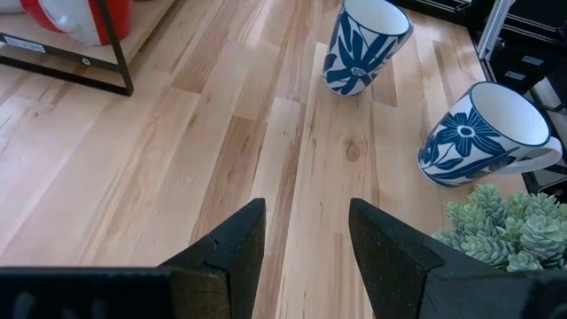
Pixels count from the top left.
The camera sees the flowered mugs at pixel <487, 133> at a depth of 26.9cm.
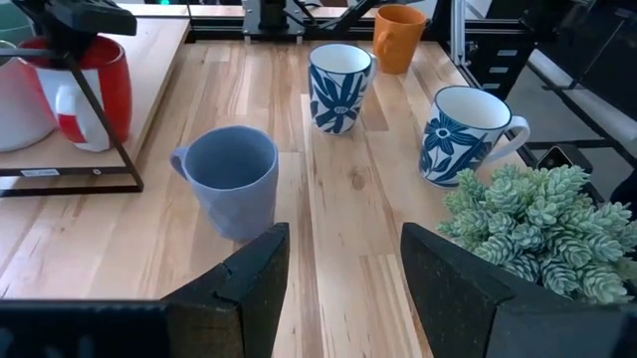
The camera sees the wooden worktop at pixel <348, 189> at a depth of 41.5cm.
